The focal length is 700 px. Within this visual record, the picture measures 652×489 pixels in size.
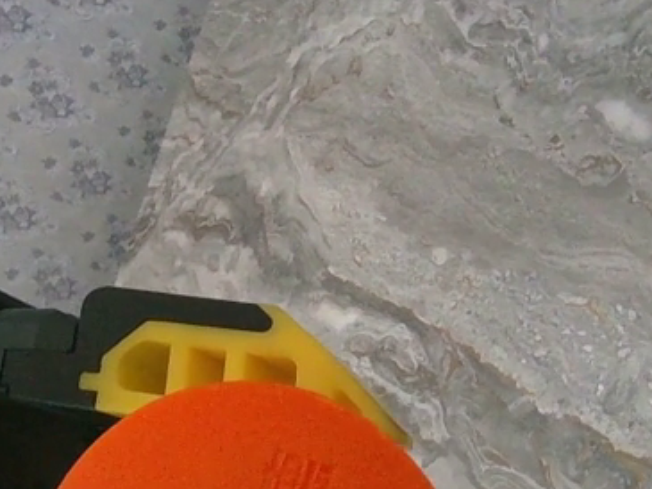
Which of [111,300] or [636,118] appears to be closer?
[111,300]

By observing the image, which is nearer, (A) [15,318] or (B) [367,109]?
(A) [15,318]

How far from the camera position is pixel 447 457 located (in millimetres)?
367

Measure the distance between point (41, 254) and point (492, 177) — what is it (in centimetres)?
47.0

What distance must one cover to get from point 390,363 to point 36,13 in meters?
0.478

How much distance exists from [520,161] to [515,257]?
5.4 centimetres

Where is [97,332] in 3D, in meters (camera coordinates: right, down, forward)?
(-0.047, 0.018, 0.139)

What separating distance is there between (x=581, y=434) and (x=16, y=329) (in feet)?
0.873

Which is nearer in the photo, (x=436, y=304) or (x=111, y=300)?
(x=111, y=300)

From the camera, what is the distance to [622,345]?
1.069 feet

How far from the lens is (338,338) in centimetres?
44.2

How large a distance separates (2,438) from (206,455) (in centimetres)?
8.6

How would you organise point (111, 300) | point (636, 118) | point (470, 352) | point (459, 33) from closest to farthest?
point (111, 300), point (636, 118), point (470, 352), point (459, 33)

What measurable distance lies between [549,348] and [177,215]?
1.207 feet

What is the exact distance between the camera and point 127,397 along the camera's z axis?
134 mm

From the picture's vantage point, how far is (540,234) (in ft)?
1.209

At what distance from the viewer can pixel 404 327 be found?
16.13 inches

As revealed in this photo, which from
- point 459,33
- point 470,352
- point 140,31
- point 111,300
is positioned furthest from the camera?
point 140,31

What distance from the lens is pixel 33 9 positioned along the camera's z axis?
632 millimetres

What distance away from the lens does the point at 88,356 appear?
13.7cm

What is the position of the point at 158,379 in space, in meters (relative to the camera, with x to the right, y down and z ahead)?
(-0.035, 0.029, 0.144)

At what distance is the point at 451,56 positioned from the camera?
0.443 meters

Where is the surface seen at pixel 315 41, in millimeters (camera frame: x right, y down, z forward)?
(-9, -155, 543)
